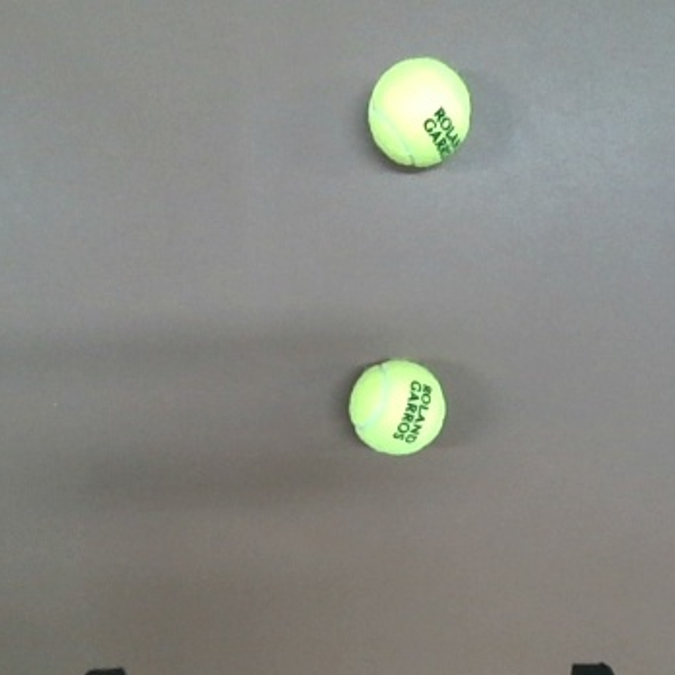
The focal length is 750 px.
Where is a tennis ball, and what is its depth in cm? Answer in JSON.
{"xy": [419, 101], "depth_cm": 47.6}
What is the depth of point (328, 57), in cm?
52.3
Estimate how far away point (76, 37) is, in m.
0.52
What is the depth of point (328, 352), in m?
0.57
